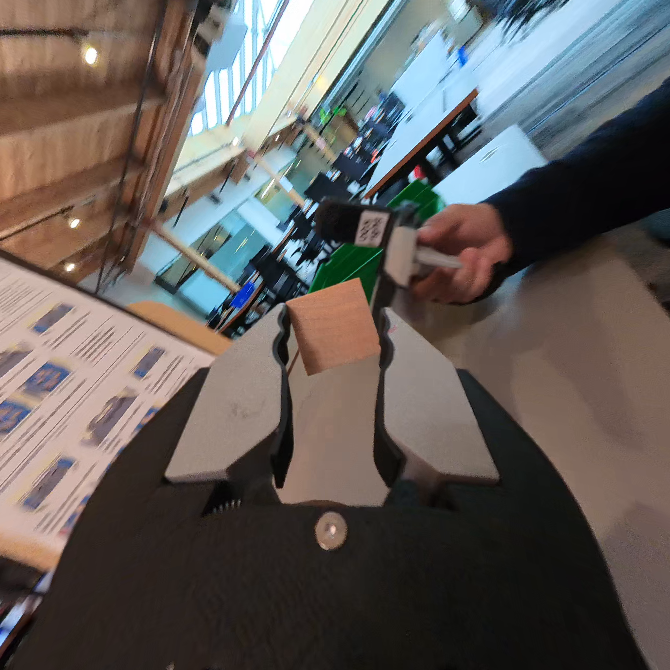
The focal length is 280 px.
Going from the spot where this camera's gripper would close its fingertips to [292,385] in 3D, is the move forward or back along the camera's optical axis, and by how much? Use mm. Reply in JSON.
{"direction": "forward", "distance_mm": 469}

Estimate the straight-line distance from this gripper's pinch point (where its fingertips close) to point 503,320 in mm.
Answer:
234

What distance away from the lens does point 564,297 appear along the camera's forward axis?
0.265m

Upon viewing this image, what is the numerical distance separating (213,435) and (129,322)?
49.4 centimetres

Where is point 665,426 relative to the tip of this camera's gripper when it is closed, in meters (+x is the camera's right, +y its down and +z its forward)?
(0.194, 0.068, 0.012)

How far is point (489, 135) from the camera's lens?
113.30 inches

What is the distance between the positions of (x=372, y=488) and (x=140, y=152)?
20.645ft

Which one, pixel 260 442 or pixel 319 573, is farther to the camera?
pixel 260 442

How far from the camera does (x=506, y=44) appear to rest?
4.853m

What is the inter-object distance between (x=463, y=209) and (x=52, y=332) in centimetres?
56.1

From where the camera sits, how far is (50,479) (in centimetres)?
33.5

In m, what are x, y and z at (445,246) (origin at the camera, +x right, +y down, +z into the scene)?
(0.109, -0.087, 0.276)

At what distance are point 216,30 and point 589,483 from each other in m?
4.415

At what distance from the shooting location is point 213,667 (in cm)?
3.7

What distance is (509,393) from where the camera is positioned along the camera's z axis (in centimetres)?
24.6

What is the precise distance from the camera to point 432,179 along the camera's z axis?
1.678 m

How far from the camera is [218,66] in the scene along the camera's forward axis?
3.245m

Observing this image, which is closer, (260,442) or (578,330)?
(260,442)

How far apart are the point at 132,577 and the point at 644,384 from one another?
0.893ft

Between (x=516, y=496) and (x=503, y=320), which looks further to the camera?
(x=503, y=320)

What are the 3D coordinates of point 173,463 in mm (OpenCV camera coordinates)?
(-37, 29, 64)

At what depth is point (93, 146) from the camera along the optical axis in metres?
3.851

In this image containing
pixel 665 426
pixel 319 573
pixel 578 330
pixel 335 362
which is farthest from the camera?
pixel 578 330

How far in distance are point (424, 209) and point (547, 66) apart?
158.81 inches

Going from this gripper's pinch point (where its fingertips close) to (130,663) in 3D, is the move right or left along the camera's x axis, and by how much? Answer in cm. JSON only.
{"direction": "left", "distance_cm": 2.6}

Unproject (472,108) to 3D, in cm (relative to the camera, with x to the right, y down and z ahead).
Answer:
(72.5, -119.7, 148.4)

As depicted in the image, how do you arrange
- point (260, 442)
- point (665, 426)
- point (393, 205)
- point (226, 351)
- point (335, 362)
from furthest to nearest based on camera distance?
point (393, 205) → point (665, 426) → point (335, 362) → point (226, 351) → point (260, 442)
